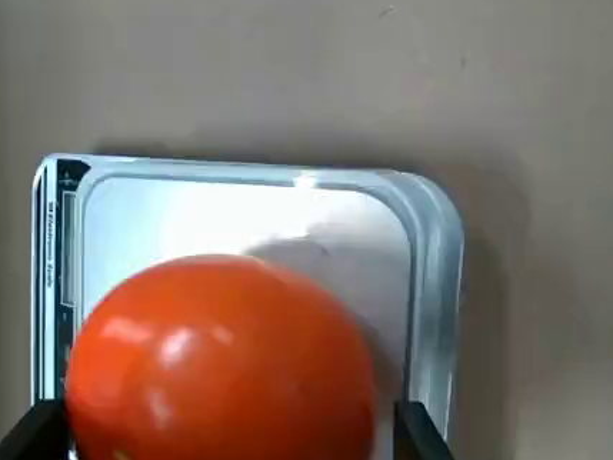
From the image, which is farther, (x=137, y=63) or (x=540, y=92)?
(x=137, y=63)

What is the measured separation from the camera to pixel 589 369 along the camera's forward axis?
0.175 metres

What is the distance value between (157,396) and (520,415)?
0.122 metres

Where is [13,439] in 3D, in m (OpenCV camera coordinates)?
(-0.063, 0.045, 0.116)

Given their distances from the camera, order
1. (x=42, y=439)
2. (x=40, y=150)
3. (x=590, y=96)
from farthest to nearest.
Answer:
(x=40, y=150), (x=590, y=96), (x=42, y=439)

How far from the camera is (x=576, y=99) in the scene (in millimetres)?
169

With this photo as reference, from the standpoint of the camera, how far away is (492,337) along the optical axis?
0.187m

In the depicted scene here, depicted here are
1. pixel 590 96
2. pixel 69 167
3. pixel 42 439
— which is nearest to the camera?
pixel 42 439

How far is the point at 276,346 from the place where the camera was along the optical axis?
0.418 feet

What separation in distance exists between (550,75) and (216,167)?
0.110 m

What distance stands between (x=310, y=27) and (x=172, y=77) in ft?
0.228

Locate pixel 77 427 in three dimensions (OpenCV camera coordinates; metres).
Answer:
(-0.056, 0.049, 0.133)

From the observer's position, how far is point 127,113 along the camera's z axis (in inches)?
9.96

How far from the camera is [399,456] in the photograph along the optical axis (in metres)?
0.135

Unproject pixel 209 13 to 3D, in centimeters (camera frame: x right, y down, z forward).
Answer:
(-4.1, -9.1, 22.7)

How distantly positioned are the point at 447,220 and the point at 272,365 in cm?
7.0

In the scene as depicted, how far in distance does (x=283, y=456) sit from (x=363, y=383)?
28 mm

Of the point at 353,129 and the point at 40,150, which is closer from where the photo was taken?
the point at 353,129

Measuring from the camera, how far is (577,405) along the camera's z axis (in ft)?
0.581

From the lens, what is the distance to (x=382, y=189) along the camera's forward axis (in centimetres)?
16.2

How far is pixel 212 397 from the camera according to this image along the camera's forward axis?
12.2cm

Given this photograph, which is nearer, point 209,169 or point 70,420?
point 70,420

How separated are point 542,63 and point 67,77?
219 mm
